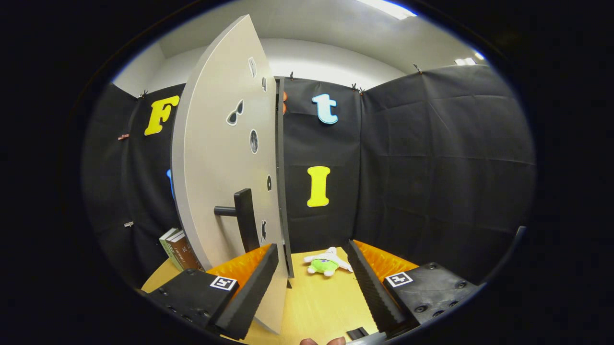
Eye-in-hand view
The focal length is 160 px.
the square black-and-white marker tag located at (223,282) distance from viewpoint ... 6.2 centimetres
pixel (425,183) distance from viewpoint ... 68.4 centimetres
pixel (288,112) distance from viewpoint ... 97.1 centimetres
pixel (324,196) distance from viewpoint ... 112.3 centimetres
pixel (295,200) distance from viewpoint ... 106.4 centimetres
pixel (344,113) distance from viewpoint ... 110.5 centimetres
